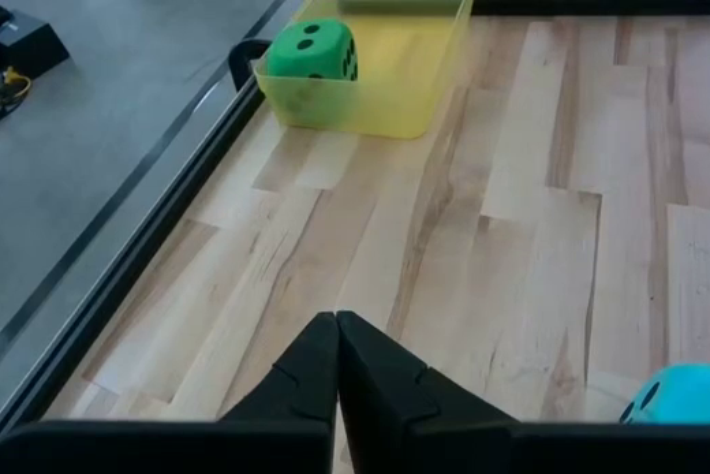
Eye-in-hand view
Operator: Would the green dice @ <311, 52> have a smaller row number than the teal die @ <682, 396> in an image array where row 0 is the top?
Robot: Yes.
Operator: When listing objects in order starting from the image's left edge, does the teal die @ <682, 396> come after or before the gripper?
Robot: After.
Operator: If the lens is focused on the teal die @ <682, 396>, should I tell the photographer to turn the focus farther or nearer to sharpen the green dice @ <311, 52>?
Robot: Farther.
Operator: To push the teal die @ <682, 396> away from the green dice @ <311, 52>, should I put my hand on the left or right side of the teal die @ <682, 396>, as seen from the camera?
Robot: Left.
